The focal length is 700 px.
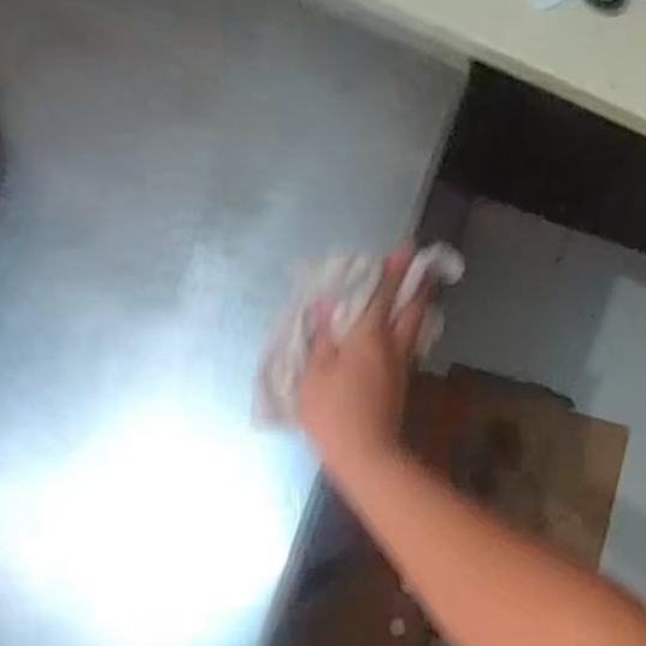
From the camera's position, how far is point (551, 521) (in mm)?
1165

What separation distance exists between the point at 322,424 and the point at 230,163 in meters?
0.191

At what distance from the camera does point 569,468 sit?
1152 mm

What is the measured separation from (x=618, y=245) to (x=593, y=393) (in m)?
0.300

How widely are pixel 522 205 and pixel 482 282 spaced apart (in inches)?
6.49

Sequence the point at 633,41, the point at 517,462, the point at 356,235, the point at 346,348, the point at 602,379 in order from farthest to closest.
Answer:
the point at 602,379
the point at 517,462
the point at 633,41
the point at 356,235
the point at 346,348

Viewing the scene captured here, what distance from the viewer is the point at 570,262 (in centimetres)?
132.5

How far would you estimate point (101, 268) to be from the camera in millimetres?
511

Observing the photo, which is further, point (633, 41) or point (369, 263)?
point (633, 41)

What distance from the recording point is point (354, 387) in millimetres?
429

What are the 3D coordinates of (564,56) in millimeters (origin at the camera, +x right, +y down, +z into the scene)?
(314, -335, 936)

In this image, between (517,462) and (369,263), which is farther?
(517,462)

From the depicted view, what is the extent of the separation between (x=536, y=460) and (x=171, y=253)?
0.856 metres

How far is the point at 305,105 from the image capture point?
524 millimetres

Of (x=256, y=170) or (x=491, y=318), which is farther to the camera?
(x=491, y=318)

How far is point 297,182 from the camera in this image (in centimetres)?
51.4

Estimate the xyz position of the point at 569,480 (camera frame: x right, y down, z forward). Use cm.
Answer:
(43.2, 27.3, 115.2)

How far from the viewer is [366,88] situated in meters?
0.525

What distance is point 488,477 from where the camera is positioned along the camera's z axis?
120.1 cm

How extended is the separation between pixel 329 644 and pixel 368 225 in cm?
91.5

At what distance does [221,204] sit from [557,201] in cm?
94.9

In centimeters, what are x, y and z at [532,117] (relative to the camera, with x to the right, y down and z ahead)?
(37.2, -35.3, 127.2)

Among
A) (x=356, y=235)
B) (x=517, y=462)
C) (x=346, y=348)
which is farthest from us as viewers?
(x=517, y=462)
